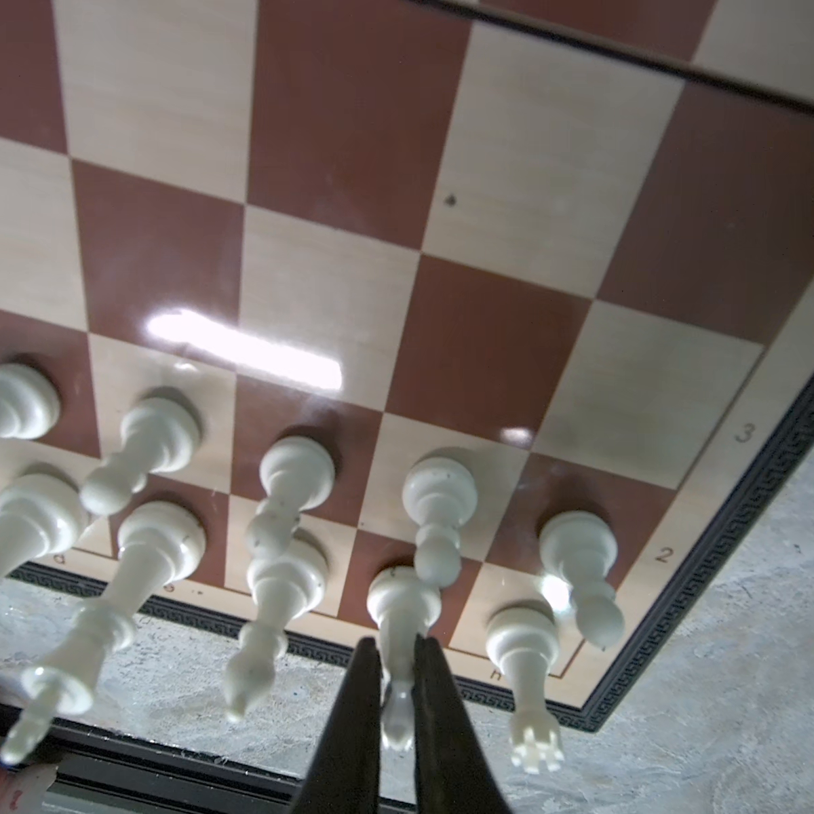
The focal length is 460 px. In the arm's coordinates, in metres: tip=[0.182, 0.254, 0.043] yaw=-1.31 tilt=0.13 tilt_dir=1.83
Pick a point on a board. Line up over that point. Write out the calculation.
Board: at (419, 230)
Where the gripper would land: (398, 597)
Error right in the picture ~ 0.003 m
Error up in the picture ~ 0.077 m
Picture right, in the arm's axes = (cos(yaw), sin(yaw)) = (cos(-1.31), sin(-1.31)) = (0.258, -0.966)
Picture up, in the arm's axes = (-sin(yaw), cos(yaw)) = (0.966, 0.258)
Move = error right * picture right + error up * picture up = 0.003 * (0.258, -0.966) + 0.077 * (0.966, 0.258) = (0.075, 0.017) m
New position = tip + move = (0.182, 0.254) + (0.075, 0.017) = (0.257, 0.271) m
Length of the move = sqrt(0.075**2 + 0.017**2) = 0.077 m
Already lined up (within 0.02 m)? 0.077 >= 0.02, so no
